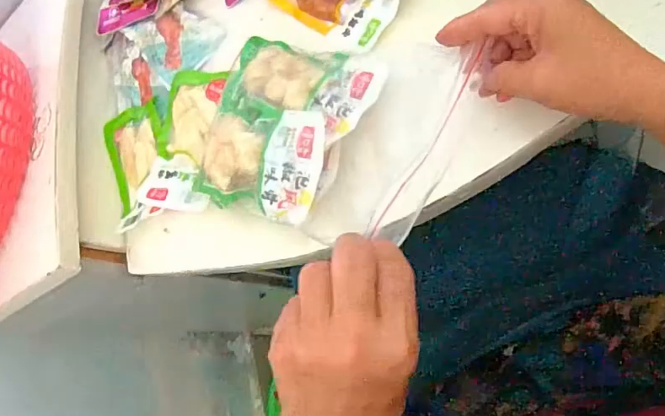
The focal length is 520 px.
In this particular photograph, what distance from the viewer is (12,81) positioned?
430 millimetres

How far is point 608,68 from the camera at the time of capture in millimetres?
242

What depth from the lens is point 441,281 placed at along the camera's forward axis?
467 millimetres

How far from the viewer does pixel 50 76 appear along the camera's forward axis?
0.468m

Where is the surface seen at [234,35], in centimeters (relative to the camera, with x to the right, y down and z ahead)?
(-9.5, -17.3, 48.8)

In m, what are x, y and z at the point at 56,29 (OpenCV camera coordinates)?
(-0.296, -0.209, 0.490)

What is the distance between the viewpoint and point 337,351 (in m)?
0.228

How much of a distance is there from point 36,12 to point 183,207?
0.353m

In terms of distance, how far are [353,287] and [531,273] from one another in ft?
0.846

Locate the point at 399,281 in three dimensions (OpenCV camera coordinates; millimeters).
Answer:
(33, 35, 251)

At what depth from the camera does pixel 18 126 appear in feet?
1.408

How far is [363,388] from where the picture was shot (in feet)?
0.739

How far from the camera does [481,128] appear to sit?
0.342 m

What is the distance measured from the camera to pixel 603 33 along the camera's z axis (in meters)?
0.247
